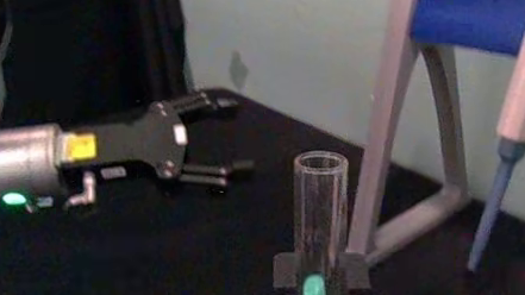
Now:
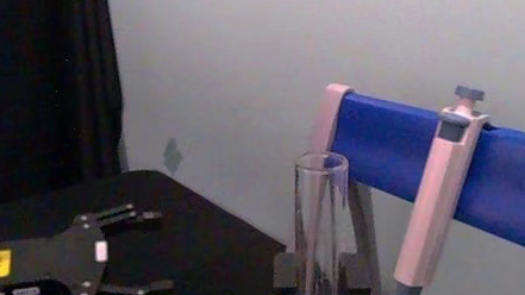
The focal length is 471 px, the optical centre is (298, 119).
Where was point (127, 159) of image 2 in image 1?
[194, 77]
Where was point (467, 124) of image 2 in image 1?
out of view
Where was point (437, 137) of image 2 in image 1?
out of view
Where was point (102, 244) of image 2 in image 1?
[181, 128]
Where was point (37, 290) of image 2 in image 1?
[123, 171]
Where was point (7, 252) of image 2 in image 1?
[91, 136]
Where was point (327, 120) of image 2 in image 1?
out of view
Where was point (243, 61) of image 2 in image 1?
out of view
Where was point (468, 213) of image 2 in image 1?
out of view
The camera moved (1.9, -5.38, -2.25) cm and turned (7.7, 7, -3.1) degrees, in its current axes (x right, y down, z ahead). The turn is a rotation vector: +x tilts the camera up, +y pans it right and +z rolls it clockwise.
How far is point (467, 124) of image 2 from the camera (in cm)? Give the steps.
Match in image 1: out of view, so can't triangulate
Estimated depth ≈ 29.1 cm
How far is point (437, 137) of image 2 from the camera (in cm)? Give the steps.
Match in image 1: out of view, so can't triangulate
Estimated depth ≈ 29.8 cm
